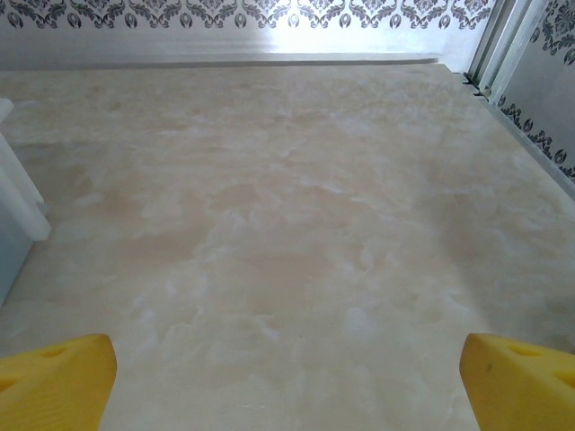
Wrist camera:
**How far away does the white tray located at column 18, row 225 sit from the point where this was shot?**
20.0 centimetres.

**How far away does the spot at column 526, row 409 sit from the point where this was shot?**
7.0 centimetres.

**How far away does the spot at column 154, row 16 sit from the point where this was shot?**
38.1 centimetres.

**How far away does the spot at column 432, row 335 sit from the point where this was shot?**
18.8 centimetres.

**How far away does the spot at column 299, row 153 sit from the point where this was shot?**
29.5 centimetres.

